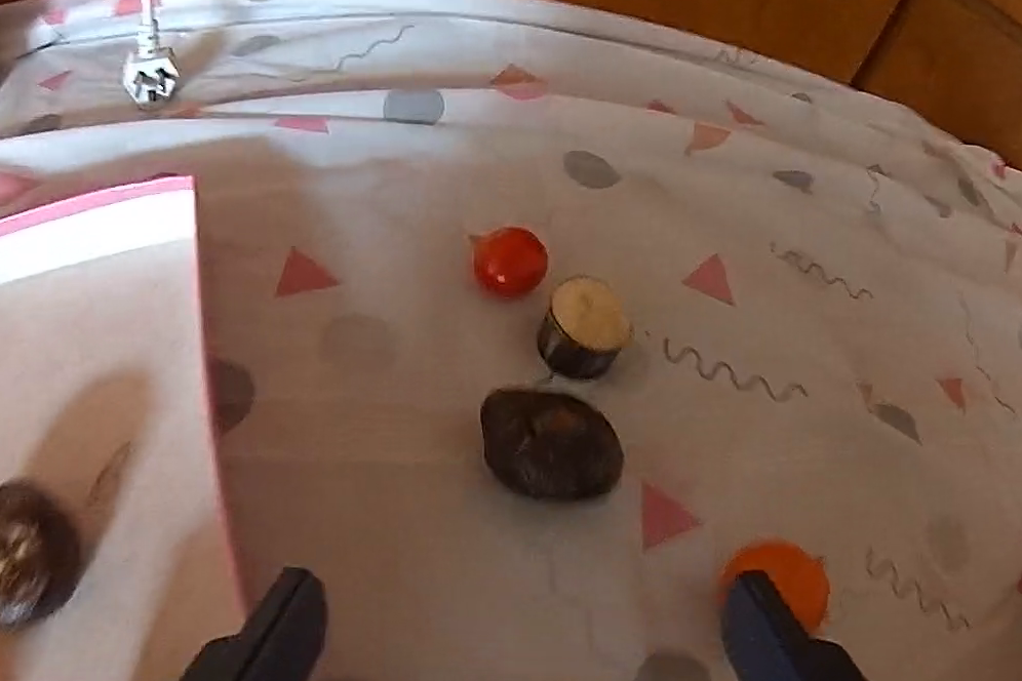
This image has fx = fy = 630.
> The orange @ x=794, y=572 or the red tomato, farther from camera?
Depth comparison of the orange @ x=794, y=572 and the red tomato: the farther is the red tomato.
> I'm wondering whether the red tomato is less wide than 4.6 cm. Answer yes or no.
yes
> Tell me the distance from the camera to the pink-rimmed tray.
The range from the camera to the pink-rimmed tray is 19.5 cm.
